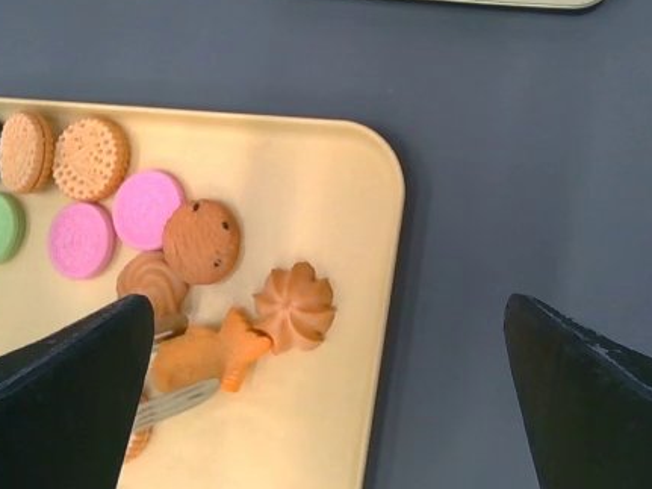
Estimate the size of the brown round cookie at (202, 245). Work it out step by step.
Physical size ≈ 4.3 cm
Opposite edges: (202, 200), (202, 283)
Apparent size = 283 - 200 = 83 px
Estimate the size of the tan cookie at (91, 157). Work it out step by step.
Physical size ≈ 4.7 cm
Opposite edges: (91, 117), (91, 200)
Apparent size = 200 - 117 = 83 px
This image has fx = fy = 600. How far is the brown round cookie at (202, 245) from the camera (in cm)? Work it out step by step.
Distance = focal length · physical size / apparent size = 600 · 4.3 / 83 = 31.1 cm
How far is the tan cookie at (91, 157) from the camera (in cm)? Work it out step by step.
Distance = focal length · physical size / apparent size = 600 · 4.7 / 83 = 34.0 cm
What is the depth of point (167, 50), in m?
0.336
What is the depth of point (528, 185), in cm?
26.4
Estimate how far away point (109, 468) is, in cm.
12.1
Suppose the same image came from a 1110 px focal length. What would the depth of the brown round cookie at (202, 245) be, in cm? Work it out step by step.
Distance = focal length · physical size / apparent size = 1110 · 4.3 / 83 = 57.5 cm
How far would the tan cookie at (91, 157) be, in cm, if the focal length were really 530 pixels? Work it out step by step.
Distance = focal length · physical size / apparent size = 530 · 4.7 / 83 = 30.0 cm
